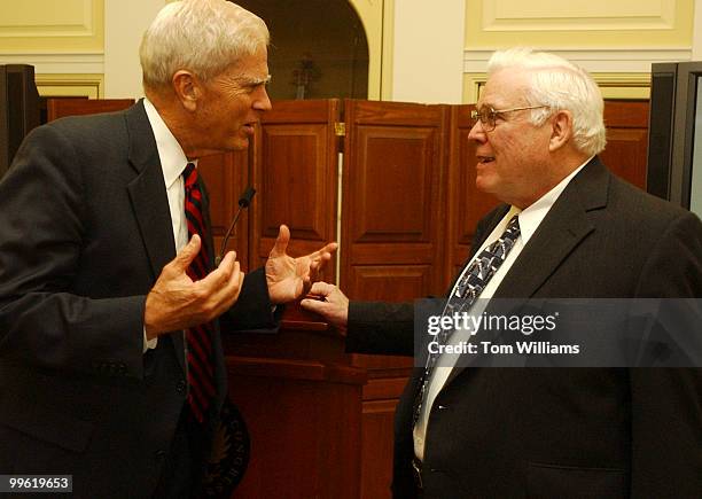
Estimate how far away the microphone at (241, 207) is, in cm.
204.1
